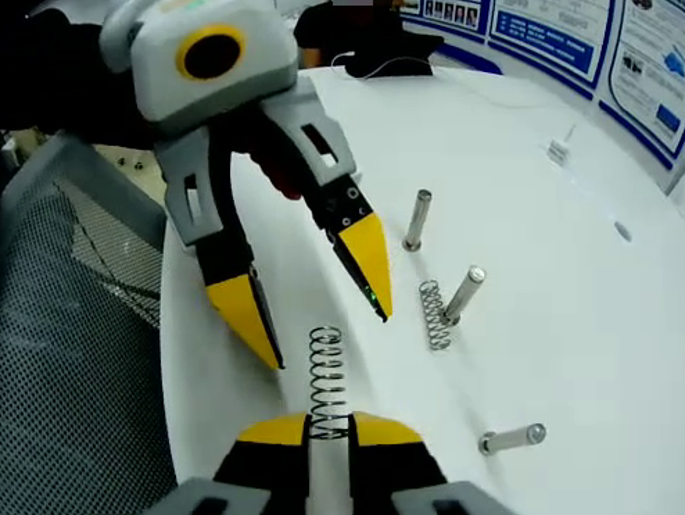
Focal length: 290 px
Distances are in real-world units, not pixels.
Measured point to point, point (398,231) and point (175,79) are 22 centimetres apart.
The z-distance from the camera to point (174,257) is 24 centimetres.
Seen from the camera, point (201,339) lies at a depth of 19 centimetres.
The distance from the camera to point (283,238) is 26 centimetres.
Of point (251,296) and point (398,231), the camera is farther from point (398,231).
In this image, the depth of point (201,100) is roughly 11 centimetres.
